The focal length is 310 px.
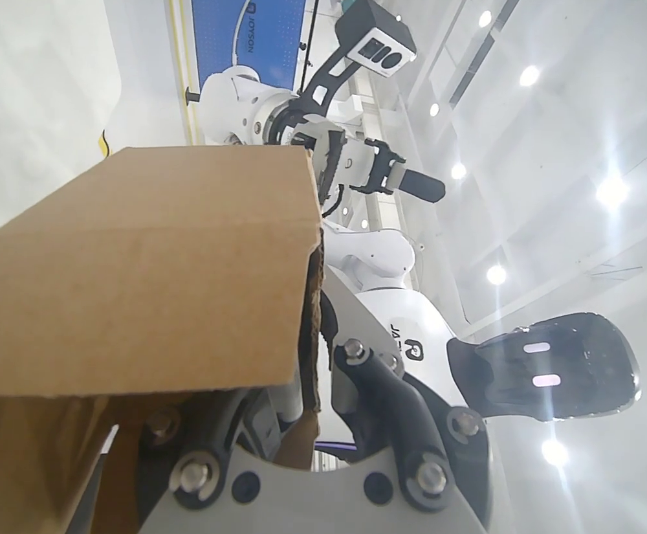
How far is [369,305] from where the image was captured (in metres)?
0.513

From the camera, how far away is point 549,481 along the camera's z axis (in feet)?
10.878

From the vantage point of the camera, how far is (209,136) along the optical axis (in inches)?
13.81

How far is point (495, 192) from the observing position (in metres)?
4.444

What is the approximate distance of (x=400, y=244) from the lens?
0.643 metres

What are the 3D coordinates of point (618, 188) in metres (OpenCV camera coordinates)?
(3.102, -0.830, 3.129)

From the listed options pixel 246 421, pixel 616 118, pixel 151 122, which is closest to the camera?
pixel 246 421

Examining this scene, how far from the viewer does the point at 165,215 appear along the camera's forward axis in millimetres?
64

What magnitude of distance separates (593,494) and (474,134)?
4.790 metres

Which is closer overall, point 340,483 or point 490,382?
point 340,483

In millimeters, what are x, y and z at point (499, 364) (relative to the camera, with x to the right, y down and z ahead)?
(300, 166, 523)

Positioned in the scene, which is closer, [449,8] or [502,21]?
[502,21]

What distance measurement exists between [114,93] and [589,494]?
4.750 metres

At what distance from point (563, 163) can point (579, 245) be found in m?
1.006

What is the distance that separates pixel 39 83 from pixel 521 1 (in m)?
5.833

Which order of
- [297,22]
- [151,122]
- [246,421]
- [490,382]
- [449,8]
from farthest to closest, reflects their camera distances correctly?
[449,8]
[297,22]
[151,122]
[490,382]
[246,421]

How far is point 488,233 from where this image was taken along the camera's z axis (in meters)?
4.486

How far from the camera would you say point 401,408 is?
0.072 m

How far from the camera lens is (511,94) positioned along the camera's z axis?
422.4 centimetres

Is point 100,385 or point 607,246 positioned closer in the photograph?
point 100,385

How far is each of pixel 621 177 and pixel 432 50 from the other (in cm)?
380.4

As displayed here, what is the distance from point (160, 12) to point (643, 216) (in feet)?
15.315

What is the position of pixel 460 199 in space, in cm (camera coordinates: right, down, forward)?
(219.1, -108.3, 494.1)
